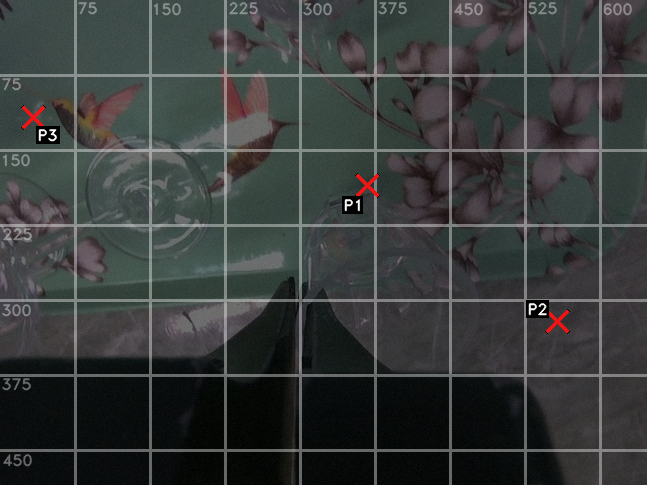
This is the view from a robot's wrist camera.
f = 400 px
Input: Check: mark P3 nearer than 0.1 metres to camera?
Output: no
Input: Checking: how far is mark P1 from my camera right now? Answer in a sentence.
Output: Mark P1 sits about 0.227 metres away.
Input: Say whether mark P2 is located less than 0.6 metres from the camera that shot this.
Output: yes
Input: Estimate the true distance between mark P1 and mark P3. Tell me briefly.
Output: About 0.194 metres.
